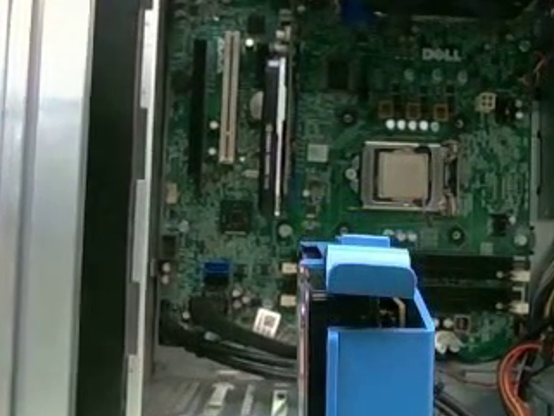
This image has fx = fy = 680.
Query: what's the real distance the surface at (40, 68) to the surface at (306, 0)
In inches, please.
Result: Just about 7.4 inches.
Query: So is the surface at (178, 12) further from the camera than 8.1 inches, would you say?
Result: Yep
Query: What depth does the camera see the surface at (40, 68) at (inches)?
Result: 18.7 inches or so.
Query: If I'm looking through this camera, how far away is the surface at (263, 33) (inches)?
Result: 17.9 inches.
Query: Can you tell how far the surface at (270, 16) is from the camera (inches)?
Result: 18.0 inches or so.
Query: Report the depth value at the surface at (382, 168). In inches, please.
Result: Depth: 17.5 inches.
